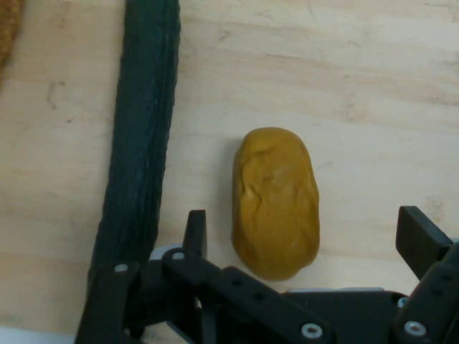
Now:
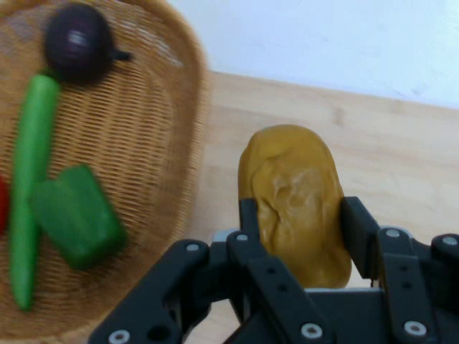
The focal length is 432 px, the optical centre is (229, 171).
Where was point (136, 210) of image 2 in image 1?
out of view
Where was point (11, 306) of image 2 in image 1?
out of view
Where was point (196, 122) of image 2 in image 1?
out of view
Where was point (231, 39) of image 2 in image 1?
out of view
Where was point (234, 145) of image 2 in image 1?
out of view
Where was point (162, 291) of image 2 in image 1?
on the gripper
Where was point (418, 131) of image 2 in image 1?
out of view
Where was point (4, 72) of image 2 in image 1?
out of view
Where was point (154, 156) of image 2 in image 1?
out of view
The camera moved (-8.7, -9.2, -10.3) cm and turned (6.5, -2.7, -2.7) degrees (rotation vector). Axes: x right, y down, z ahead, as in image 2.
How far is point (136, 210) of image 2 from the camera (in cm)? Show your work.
In image 1: out of view, so can't triangulate
Estimated depth ≈ 43.3 cm
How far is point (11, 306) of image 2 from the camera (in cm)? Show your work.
In image 1: out of view, so can't triangulate
Estimated depth ≈ 39.5 cm
